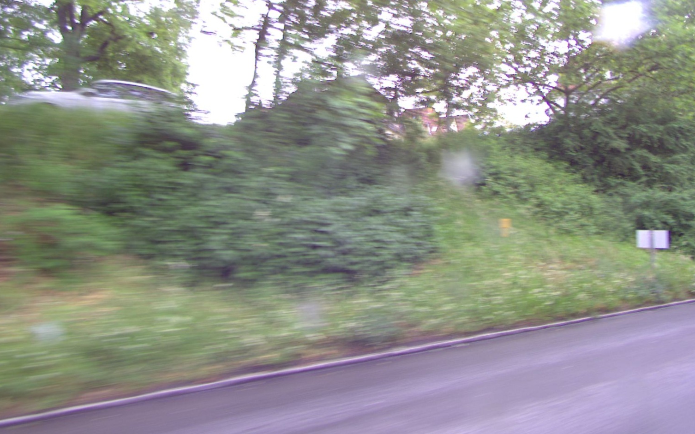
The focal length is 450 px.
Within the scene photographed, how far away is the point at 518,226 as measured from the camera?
470 inches

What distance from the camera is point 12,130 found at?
817 centimetres

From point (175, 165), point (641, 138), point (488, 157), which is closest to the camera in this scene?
point (175, 165)

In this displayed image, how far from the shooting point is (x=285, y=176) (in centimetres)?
824

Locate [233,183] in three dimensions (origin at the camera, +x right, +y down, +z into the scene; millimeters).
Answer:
(-1916, -545, 7531)

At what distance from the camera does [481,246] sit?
31.8 ft

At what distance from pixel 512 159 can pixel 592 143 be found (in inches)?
164

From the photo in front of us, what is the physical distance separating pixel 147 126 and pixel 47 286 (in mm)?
3280

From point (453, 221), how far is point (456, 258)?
2284 millimetres

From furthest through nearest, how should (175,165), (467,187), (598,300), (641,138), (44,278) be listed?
(641,138) > (467,187) > (598,300) > (175,165) > (44,278)

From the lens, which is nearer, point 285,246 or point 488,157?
point 285,246

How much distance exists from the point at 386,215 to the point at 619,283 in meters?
5.06

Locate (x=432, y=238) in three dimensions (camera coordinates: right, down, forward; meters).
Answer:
(1.66, 0.40, 9.14)

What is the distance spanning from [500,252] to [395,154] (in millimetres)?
5048

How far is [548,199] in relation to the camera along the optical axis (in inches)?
534

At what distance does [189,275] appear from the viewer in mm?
6435

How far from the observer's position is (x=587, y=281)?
917cm

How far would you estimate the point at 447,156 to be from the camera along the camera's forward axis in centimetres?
1576

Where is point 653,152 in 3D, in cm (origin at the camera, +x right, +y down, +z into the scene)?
(1030, -209, 1603)

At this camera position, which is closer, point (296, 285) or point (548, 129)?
point (296, 285)

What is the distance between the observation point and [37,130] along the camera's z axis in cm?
865

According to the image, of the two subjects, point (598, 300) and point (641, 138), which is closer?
point (598, 300)

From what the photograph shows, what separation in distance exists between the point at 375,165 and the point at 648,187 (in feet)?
28.6
